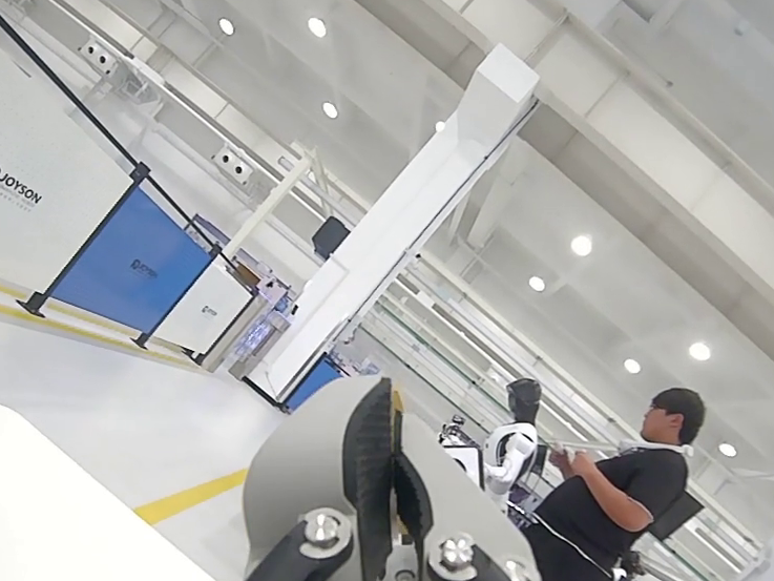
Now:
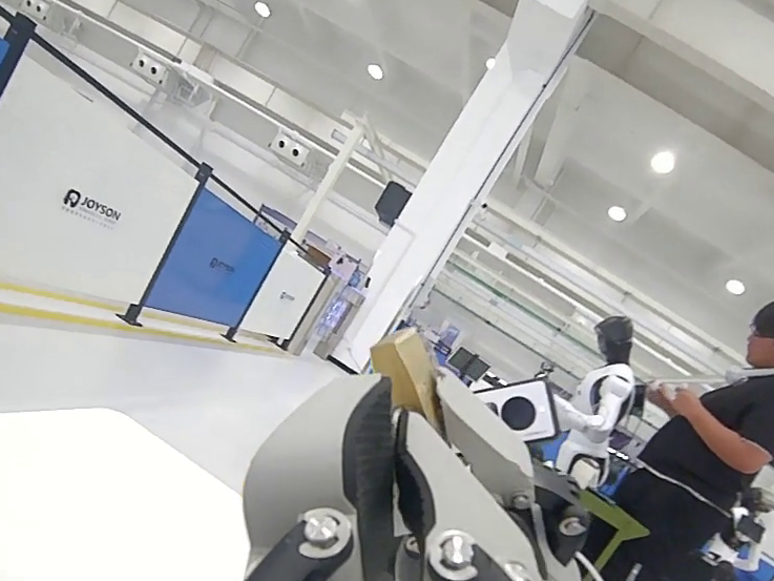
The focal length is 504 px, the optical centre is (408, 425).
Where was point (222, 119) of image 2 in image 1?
[167, 122]
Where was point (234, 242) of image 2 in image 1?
[161, 246]
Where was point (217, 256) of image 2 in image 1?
[140, 258]
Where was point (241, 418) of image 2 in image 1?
[140, 429]
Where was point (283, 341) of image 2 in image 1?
[198, 356]
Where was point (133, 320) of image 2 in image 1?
[35, 310]
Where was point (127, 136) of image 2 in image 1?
[63, 120]
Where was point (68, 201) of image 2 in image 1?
out of view
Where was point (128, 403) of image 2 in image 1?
[15, 398]
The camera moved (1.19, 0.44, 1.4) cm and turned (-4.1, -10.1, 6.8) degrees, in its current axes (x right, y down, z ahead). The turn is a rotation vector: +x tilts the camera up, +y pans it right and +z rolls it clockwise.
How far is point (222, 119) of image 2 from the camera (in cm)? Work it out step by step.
In image 1: (167, 122)
Lens distortion: too large to triangulate
Depth ≈ 590.4 cm
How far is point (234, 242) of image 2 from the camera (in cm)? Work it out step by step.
In image 1: (161, 246)
Lens distortion: small
Without the rotation = (161, 246) rotated by (4.1, 10.1, -6.8) degrees = (239, 243)
Parallax in x = 239 − 234 = 5 px, too small to triangulate
Depth ≈ 389.6 cm
